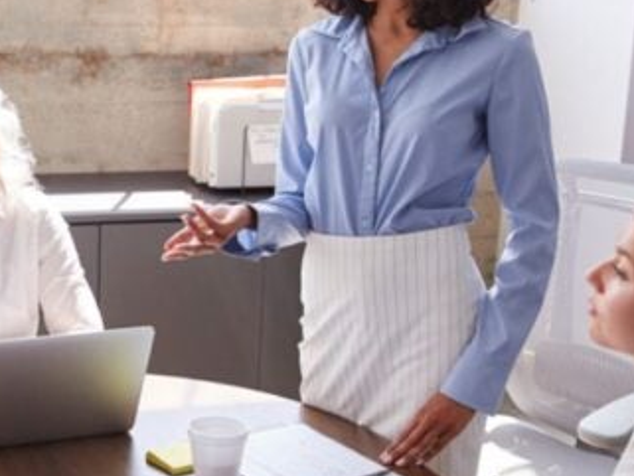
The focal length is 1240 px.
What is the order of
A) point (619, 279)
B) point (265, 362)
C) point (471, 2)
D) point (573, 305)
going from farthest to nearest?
point (265, 362) > point (573, 305) > point (471, 2) > point (619, 279)

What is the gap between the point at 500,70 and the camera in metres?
2.02

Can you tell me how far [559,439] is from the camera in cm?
270

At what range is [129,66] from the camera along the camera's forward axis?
3.87 m

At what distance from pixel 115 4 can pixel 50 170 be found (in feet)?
1.83

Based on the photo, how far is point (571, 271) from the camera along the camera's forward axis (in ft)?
8.75

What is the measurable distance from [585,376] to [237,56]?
179cm

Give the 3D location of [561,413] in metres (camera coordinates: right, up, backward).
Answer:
(0.51, -0.37, -2.72)

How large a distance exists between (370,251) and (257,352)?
1557 mm

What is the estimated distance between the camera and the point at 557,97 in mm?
4176

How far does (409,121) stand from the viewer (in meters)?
2.06

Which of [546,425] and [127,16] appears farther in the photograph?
[127,16]

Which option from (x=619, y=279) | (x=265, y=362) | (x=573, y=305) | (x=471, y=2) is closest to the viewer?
(x=619, y=279)

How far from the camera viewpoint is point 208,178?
12.1 feet

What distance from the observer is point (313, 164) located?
220 cm

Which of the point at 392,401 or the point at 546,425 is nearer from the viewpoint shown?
the point at 392,401

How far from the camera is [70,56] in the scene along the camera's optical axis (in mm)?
3782

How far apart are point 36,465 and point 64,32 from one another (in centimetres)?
222

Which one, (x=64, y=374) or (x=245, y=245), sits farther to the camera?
(x=245, y=245)

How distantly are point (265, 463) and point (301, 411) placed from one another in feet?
0.89

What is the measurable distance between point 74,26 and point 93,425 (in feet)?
7.00

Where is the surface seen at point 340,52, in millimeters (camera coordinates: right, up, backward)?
(40, 321, -2170)

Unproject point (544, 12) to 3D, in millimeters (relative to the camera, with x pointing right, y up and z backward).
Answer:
(737, 741, -4220)
